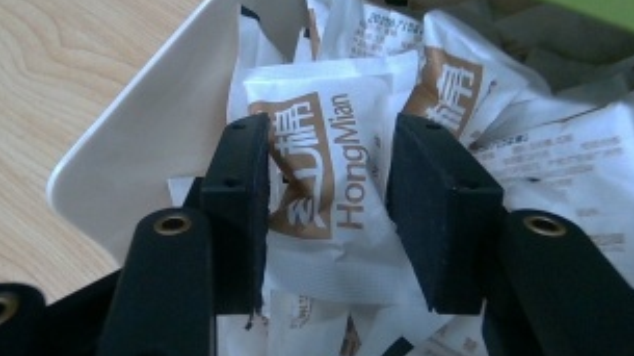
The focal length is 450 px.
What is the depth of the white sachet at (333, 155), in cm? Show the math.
Physical size ≈ 6.0 cm
Opposite edges: (331, 61), (337, 300)
Size in pixels = √((337 − 331)² + (300 − 61)²) = 239 px
Distance from the camera = focal length × physical size / size in pixels = 450 × 6.0 / 239 = 11.3 cm
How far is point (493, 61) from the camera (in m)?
0.125
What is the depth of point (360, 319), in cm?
10.2
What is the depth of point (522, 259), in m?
0.061
